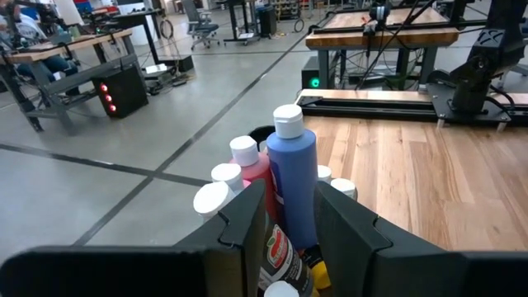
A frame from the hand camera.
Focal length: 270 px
fingertips to the blue bottle at (x=293, y=186), forward component along the gripper's pointing direction only? Round it.
Roughly 0.14 meters ahead of the tips.
So is the blue bottle at (x=293, y=186) left of the fingers, or right of them?
Easy: right.
